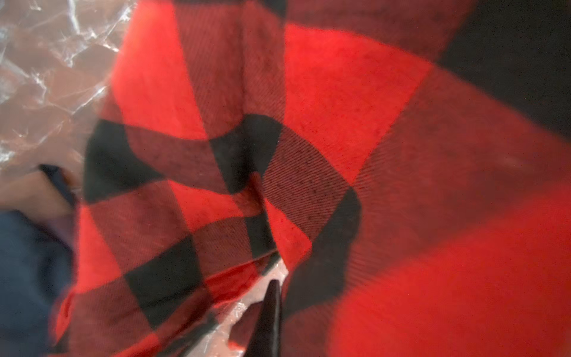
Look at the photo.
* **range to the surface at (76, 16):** 22.9 cm
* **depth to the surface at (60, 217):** 17.1 cm
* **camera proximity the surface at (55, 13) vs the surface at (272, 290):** the surface at (272, 290)
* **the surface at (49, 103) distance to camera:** 21.0 cm
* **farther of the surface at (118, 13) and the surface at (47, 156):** the surface at (118, 13)
